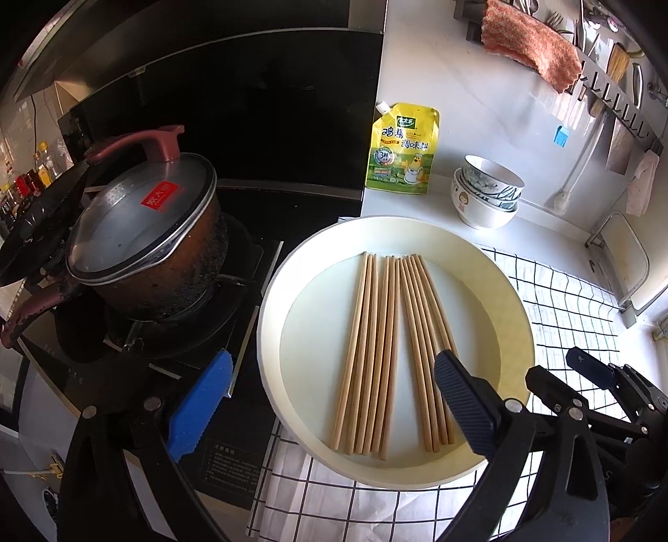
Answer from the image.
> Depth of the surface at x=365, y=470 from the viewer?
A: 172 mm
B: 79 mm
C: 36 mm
A: 172 mm
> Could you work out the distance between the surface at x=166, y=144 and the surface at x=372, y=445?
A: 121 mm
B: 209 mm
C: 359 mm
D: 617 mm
C: 359 mm
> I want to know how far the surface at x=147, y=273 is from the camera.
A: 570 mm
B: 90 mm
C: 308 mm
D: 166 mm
D: 166 mm
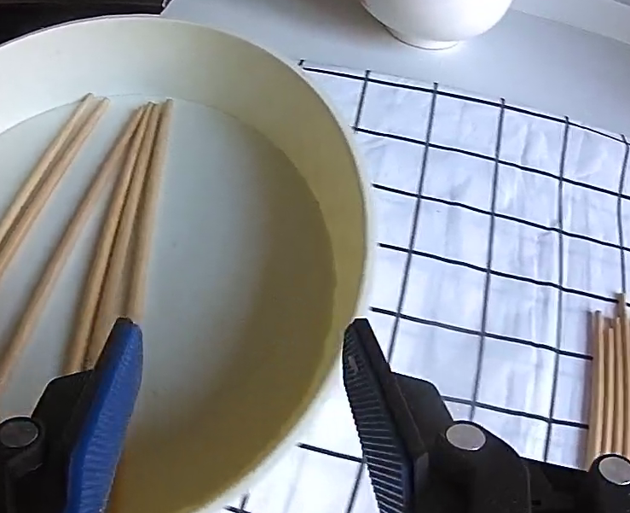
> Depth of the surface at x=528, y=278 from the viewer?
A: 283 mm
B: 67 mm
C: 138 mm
A: 283 mm
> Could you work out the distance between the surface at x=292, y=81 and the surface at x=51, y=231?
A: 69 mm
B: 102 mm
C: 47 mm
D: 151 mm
D: 151 mm
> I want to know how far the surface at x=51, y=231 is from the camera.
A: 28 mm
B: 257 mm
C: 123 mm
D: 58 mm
B: 257 mm
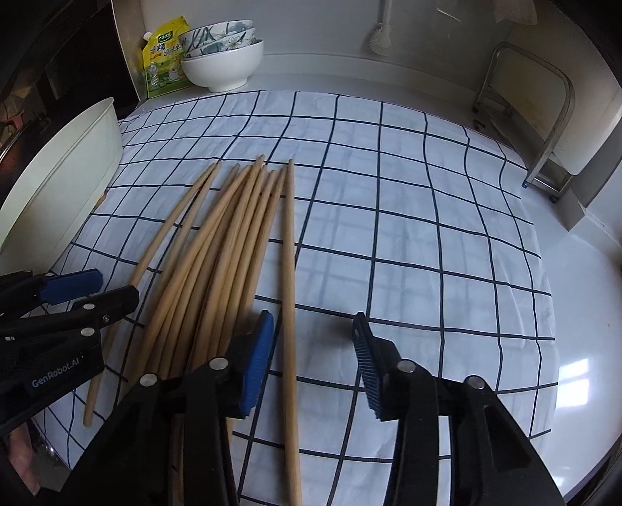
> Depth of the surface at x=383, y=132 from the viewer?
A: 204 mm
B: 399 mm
A: 204 mm
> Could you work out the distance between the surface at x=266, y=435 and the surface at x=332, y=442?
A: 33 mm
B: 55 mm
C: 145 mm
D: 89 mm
A: 33 mm
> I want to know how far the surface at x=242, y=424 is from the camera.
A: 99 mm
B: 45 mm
A: 99 mm
